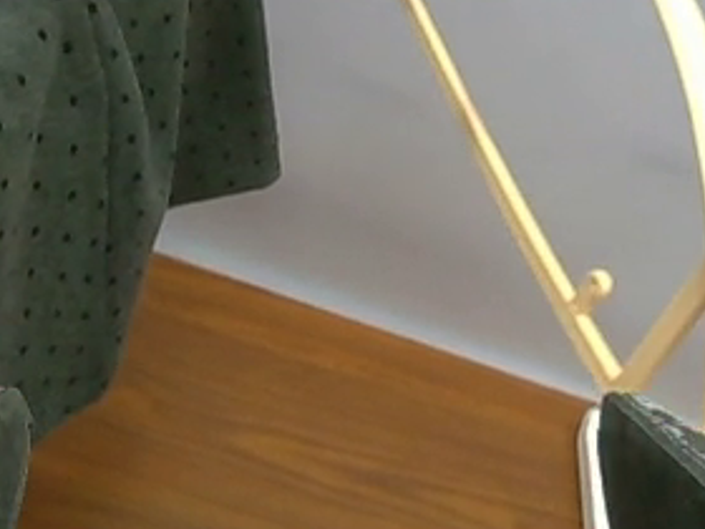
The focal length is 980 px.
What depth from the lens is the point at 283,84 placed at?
0.730 m

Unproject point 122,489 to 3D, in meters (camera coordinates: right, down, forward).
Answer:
(-0.150, 0.146, 0.641)

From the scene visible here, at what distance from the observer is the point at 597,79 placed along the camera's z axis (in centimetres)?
69.6

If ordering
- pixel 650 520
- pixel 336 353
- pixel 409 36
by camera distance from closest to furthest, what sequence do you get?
pixel 650 520
pixel 409 36
pixel 336 353

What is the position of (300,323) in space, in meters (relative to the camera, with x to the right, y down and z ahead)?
(-0.042, 0.049, 0.812)

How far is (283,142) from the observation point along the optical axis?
2.491 feet

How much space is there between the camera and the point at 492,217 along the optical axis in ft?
2.559

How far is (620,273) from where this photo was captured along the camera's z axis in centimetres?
79.6

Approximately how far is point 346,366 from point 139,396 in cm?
17.3

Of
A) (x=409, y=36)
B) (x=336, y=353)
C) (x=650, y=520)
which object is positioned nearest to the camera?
(x=650, y=520)

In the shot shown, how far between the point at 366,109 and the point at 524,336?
0.832ft

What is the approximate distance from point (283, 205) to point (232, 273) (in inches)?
2.99

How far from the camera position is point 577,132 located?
72.4 centimetres

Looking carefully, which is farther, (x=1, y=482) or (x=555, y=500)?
(x=555, y=500)

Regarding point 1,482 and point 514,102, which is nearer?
point 1,482

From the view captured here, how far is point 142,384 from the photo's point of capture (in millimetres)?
709

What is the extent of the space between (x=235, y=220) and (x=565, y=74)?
0.953 ft

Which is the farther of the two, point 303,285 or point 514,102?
point 303,285

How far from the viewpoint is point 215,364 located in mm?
747

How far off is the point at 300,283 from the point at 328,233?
2.16 inches

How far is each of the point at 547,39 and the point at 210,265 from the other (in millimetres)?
331

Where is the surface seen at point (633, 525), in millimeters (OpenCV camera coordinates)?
(37, 35, 130)

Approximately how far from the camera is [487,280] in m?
0.818
